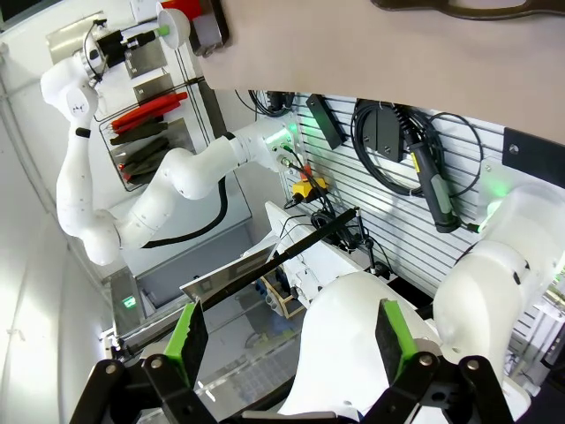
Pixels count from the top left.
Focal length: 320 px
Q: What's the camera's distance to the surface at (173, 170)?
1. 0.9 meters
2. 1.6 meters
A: 1.
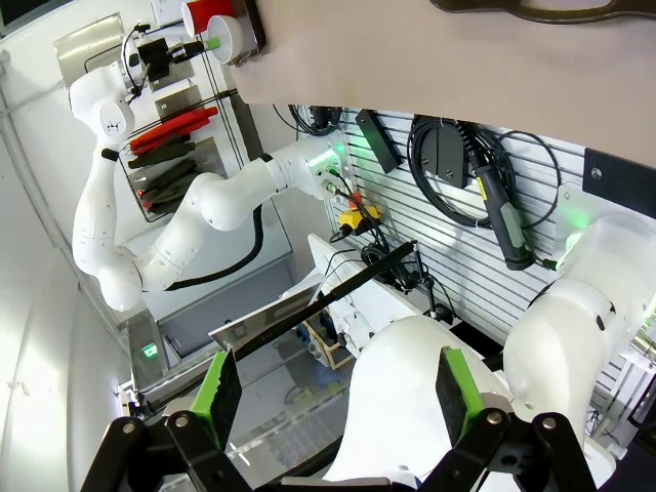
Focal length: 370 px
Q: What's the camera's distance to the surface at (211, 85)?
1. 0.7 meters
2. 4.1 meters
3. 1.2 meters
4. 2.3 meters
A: 2.
